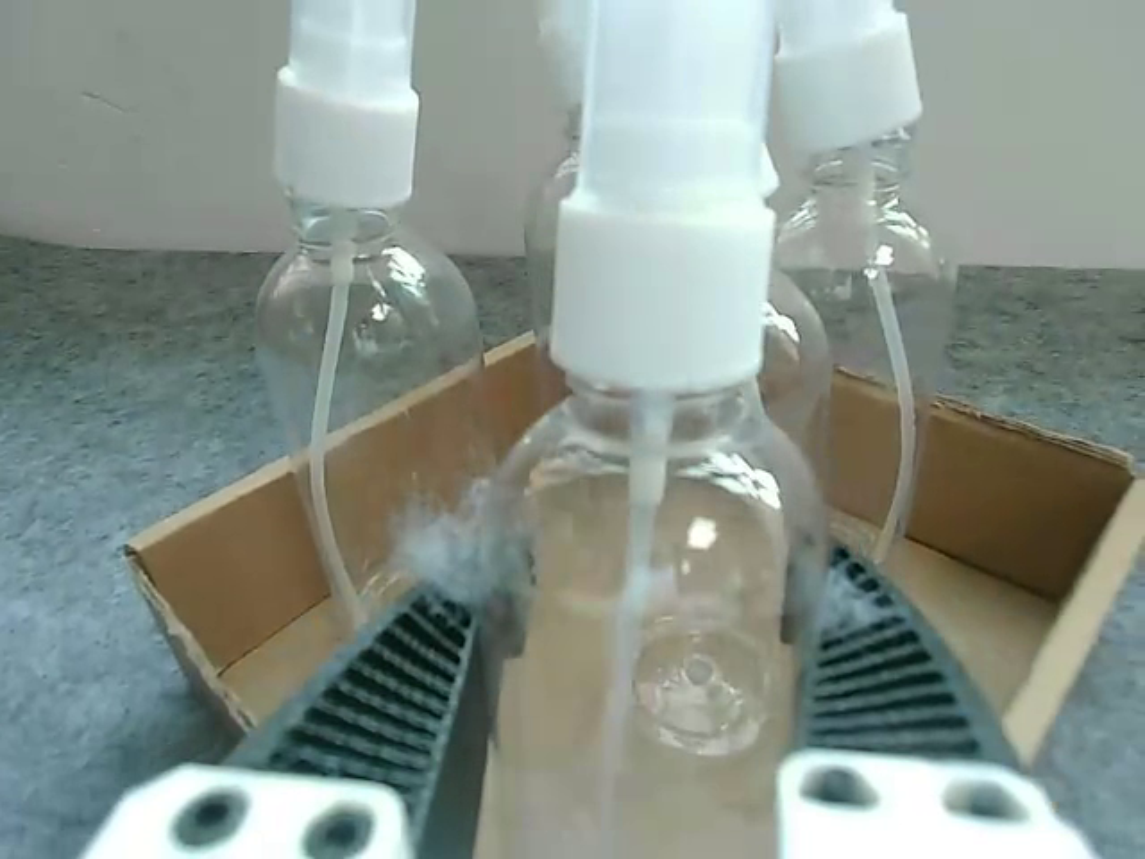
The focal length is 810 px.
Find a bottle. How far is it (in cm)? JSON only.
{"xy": [367, 312], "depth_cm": 13.8}
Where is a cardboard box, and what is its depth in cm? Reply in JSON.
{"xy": [1027, 528], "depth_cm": 18.5}
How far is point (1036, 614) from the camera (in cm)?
18.6
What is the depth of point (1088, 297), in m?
0.313
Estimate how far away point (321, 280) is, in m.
0.135
